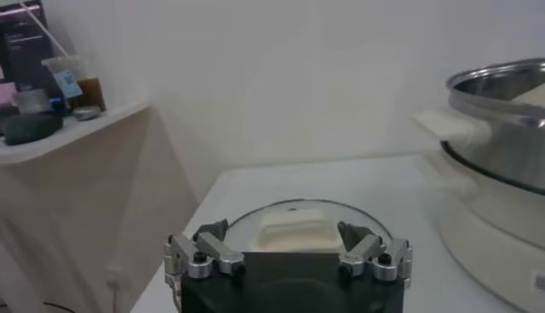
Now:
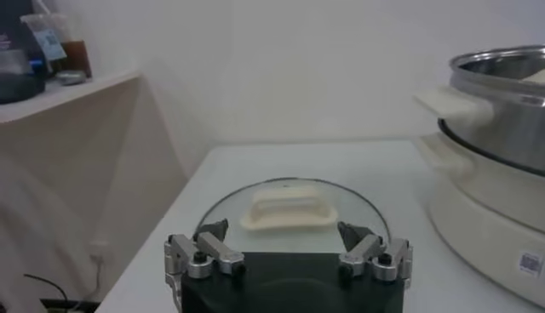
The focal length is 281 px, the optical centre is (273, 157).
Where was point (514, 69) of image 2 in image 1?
[514, 84]
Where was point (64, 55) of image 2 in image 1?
[80, 92]
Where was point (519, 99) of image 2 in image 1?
[516, 120]
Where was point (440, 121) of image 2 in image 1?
[443, 141]
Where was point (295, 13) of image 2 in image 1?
[295, 39]
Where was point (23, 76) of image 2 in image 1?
[43, 115]
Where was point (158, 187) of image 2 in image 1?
[171, 212]
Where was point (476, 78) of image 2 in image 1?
[472, 100]
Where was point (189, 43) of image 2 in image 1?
[196, 73]
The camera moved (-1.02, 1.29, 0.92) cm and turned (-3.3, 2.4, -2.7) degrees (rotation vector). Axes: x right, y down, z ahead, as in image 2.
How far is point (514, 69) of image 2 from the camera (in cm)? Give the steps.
Match in image 1: (514, 84)
Lens distortion: small
Without the rotation = (514, 84) rotated by (3.3, -2.4, 2.7) degrees = (501, 80)
Disparity in x = 501 - 514 = -13 px
Pixels from centre = 501 - 273 = 228 px
Depth = (focal length · move right - pixels from centre · move ahead) / disparity = (281 · (-1.02) - 228 · 0.92) / (-13) = (-286.62 - 209.76) / (-13) = -496.38 / (-13) = 38.2 cm
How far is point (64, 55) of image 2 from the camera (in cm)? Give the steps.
Match in image 1: (80, 92)
Lens distortion: small
Without the rotation = (80, 92) rotated by (3.3, -2.4, 2.7) degrees = (63, 63)
Disparity in y = 63 - 55 = 8 px, too small to triangulate
Estimated depth ≈ 54.9 cm
